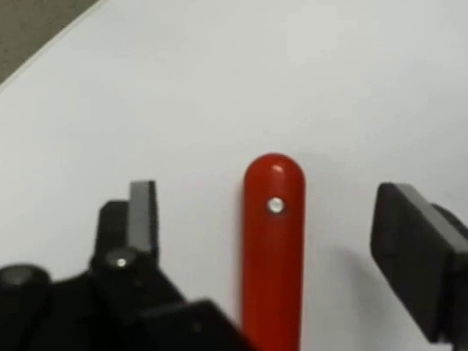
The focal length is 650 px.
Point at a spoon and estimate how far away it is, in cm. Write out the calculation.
Position in the image: (273, 261)
Opposite edges: (240, 256), (303, 257)
Apparent span = sqrt((303 - 240)**2 + (257 - 256)**2) = 63 px
Actual span ~ 1.8 cm
Distance from the camera = focal length * actual span / apparent span = 650 * 1.8 / 63 = 18.6 cm
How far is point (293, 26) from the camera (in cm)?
21.2
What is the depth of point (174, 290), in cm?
11.5
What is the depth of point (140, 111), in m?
0.210
